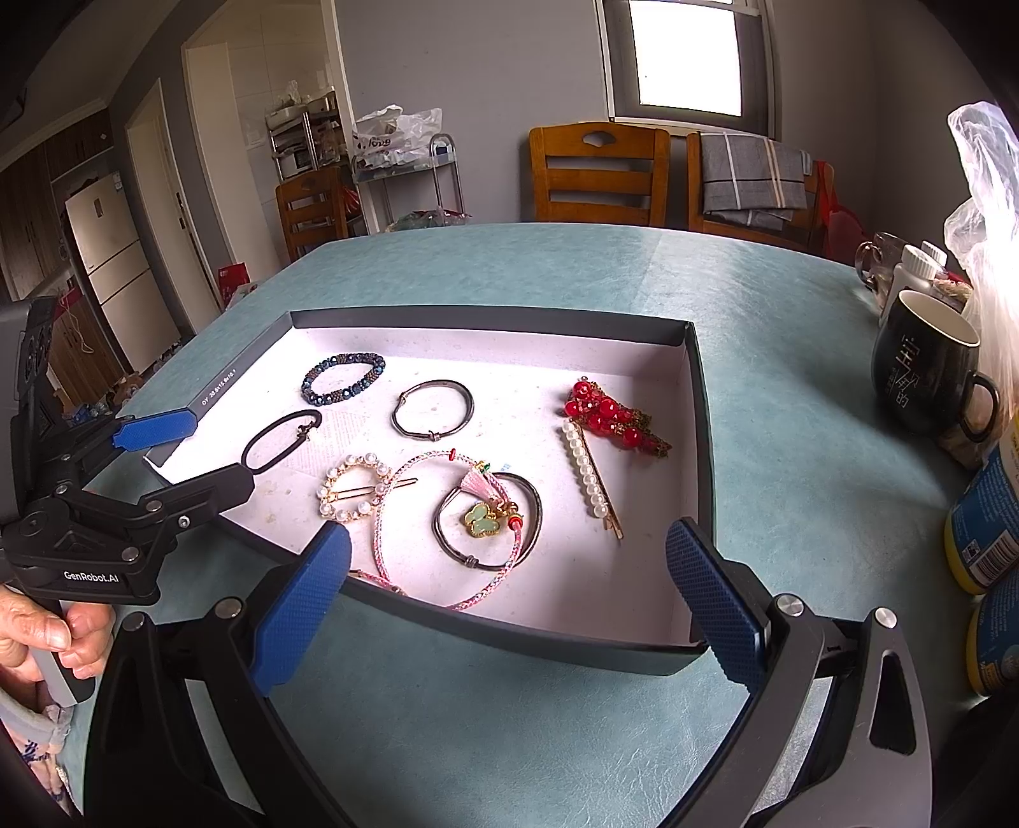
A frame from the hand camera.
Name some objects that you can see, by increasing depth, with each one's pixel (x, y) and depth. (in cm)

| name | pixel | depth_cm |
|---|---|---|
| pearl hair clip | [595, 488] | 16.9 |
| pearl hair clip | [330, 492] | 18.3 |
| red beaded hair clip | [587, 404] | 20.1 |
| dark beaded bracelet | [308, 394] | 24.8 |
| wooden chair | [806, 232] | 71.7 |
| clear plastic bag | [388, 136] | 89.4 |
| wooden chair | [586, 139] | 93.0 |
| clear plastic bag | [422, 219] | 109.7 |
| wooden chair | [311, 206] | 135.1 |

